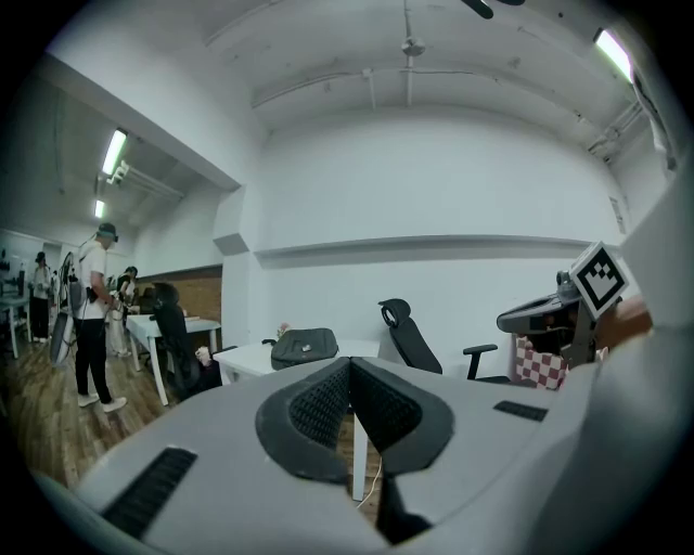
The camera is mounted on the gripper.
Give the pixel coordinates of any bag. (304, 348)
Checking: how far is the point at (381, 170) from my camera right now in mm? 1210 millimeters.
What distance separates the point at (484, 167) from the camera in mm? 1017 millimeters.
